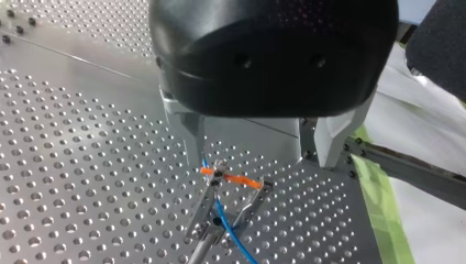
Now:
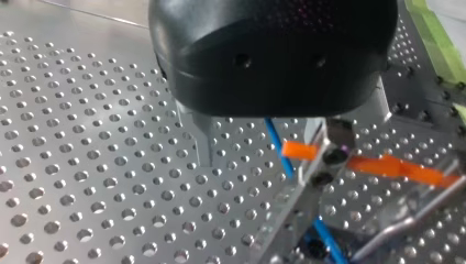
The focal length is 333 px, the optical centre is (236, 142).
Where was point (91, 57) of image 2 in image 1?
[77, 96]
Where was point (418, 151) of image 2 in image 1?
[317, 186]
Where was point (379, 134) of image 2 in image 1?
[292, 172]
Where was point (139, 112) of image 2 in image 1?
[113, 142]
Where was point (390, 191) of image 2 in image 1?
[293, 213]
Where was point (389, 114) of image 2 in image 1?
[301, 158]
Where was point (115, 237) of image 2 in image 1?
[92, 231]
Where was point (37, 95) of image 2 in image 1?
[35, 123]
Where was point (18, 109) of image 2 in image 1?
[19, 133]
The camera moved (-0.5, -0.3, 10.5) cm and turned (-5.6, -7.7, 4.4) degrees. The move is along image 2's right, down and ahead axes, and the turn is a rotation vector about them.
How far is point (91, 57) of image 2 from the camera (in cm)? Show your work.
Match in image 1: (77, 96)
Lens distortion: small
Corrected for the turn = (77, 96) rotated by (5.6, 7.7, -4.4) degrees = (123, 76)
Disparity in x = 123 − 91 = 32 px
Pixels from centre = 123 − 236 = -113 px
Depth = (focal length × move right − pixels from centre × move ahead) / disparity = (333 × (-0.5) − (-113) × 10.5) / 32 = (-166.5 − (-1186.5)) / 32 = 1020 / 32 = 31.9 cm
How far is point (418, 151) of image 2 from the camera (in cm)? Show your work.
Match in image 1: (317, 186)
Lens distortion: small
Corrected for the turn = (317, 186) rotated by (5.6, 7.7, -4.4) degrees = (368, 146)
Disparity in x = 368 − 418 = -50 px
Pixels from centre = 368 − 236 = 132 px
Depth = (focal length × move right − pixels from centre × move ahead) / disparity = (333 × (-0.5) − 132 × 10.5) / (-50) = (-166.5 − 1386) / (-50) = -1552.5 / (-50) = 31.1 cm
